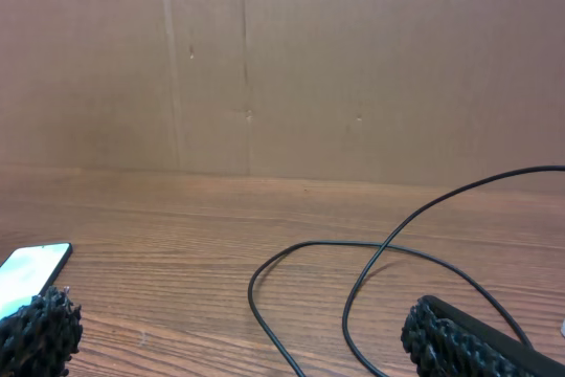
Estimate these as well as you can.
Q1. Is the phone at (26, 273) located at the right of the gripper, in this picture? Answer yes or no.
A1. No.

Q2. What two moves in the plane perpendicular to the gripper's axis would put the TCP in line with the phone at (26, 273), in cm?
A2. left by 26.7 and down by 18.9

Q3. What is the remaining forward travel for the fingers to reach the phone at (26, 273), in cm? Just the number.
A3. 24.8

